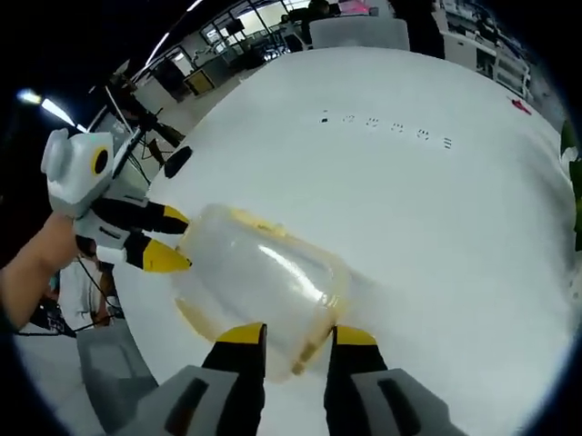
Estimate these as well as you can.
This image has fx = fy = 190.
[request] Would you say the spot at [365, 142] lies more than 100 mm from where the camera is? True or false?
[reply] true
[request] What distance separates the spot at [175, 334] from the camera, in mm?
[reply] 237 mm
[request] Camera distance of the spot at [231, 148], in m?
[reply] 0.366 m
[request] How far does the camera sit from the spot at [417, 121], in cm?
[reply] 23.3 cm
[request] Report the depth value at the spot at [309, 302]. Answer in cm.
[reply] 17.4 cm
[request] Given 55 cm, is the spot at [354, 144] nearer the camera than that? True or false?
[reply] true
